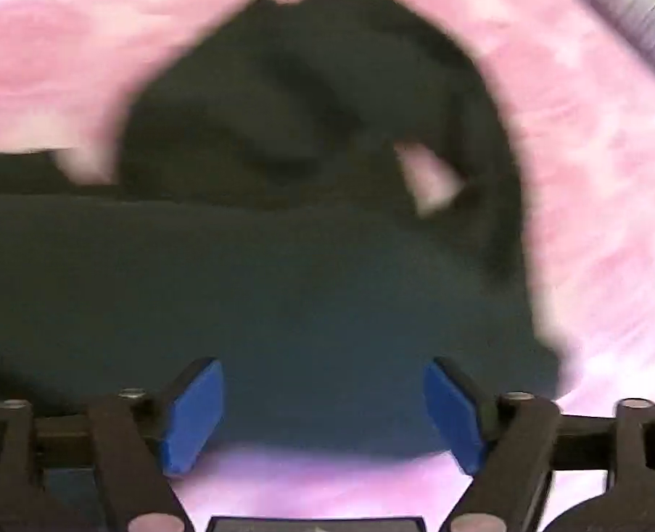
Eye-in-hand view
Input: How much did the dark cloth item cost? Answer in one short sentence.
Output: The photo can't tell us what it cost.
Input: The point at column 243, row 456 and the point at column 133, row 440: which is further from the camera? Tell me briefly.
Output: Probably the point at column 243, row 456.
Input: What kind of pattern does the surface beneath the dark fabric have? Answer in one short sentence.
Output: It has a mottled, blotchy pattern of pink and whitish patches.
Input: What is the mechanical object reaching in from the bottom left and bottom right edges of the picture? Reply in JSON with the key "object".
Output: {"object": "gripper"}
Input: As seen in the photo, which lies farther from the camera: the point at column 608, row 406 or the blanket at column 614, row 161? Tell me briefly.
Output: The blanket at column 614, row 161 is more distant.
